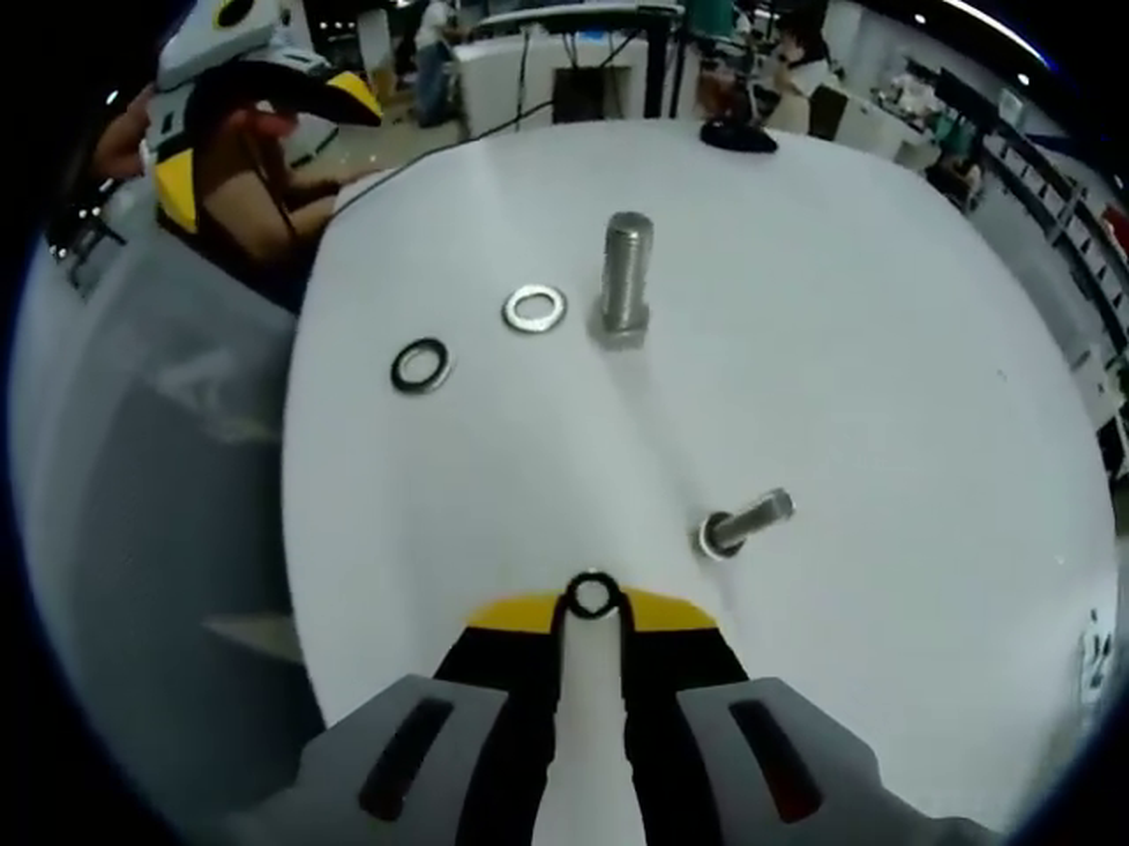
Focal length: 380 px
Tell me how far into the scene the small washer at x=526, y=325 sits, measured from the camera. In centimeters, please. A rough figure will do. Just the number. 19
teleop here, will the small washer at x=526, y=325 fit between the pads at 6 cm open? Yes
